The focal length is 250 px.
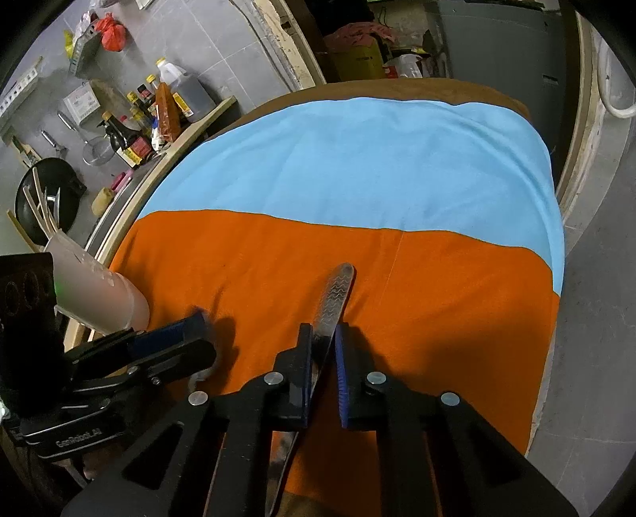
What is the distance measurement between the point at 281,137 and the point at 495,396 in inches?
10.44

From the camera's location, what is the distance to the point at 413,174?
0.478ft

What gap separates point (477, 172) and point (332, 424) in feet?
0.567

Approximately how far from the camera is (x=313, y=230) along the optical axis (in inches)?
6.33

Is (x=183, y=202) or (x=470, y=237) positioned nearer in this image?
(x=470, y=237)

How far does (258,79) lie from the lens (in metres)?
0.489

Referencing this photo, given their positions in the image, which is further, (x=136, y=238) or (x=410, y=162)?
(x=136, y=238)

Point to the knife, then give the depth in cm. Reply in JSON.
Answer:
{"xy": [334, 298], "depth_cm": 13.2}

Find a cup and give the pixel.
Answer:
(95, 290)

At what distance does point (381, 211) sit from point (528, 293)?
102 mm

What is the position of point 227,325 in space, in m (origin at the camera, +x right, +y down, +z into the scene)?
(-0.061, 0.038, 0.150)

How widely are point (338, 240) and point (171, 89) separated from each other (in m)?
0.712

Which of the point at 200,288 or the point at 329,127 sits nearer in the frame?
the point at 200,288

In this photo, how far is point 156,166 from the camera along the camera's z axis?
1.622 feet

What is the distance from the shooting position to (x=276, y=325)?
137 mm

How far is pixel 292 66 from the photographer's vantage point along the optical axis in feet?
1.445

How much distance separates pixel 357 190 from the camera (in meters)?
0.158

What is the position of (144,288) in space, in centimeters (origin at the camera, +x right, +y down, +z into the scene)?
(-18.9, 2.2, 21.4)

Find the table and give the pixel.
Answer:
(512, 101)

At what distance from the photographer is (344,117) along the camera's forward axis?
0.644ft
